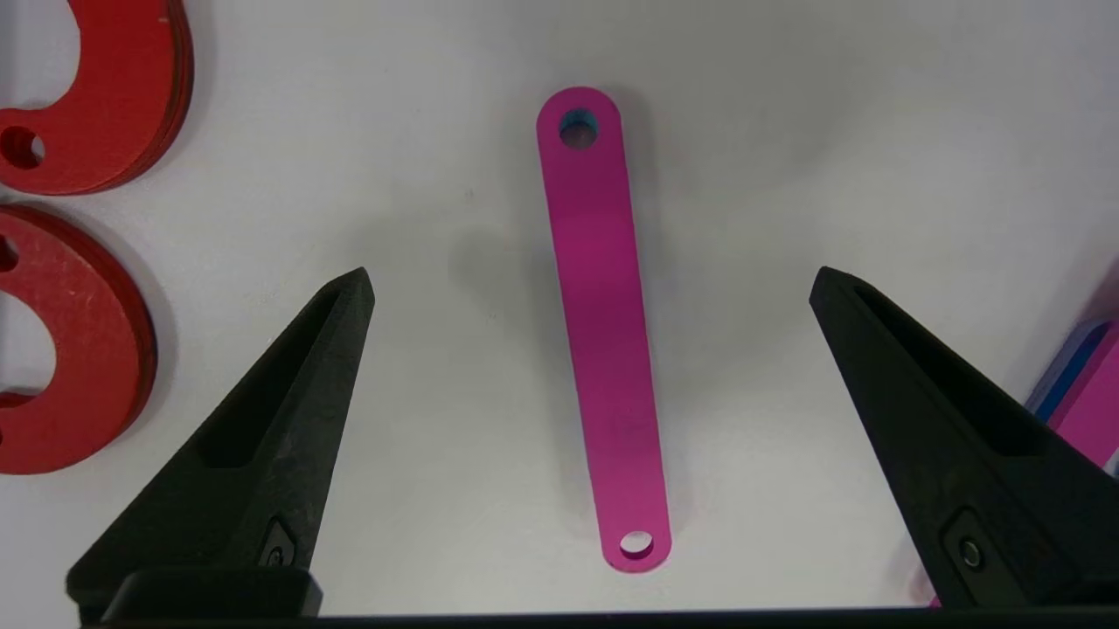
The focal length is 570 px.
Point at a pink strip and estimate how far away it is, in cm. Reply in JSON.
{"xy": [584, 171], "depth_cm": 13.5}
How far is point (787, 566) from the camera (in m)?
0.175
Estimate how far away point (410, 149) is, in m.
0.142
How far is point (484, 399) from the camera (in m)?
0.159
